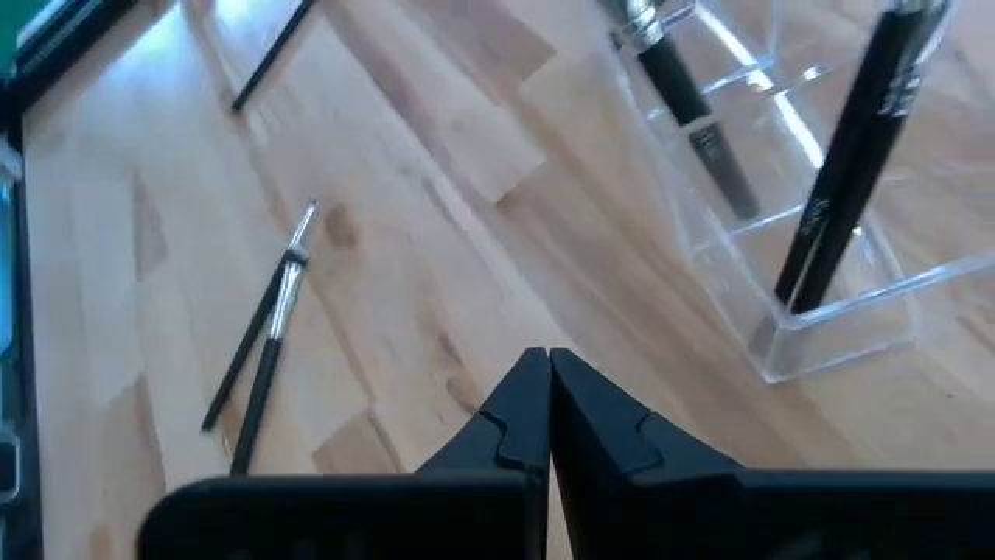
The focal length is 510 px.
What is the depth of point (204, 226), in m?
0.335
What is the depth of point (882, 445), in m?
0.157
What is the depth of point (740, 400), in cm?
17.6
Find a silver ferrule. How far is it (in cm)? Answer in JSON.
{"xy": [291, 279], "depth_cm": 28.1}
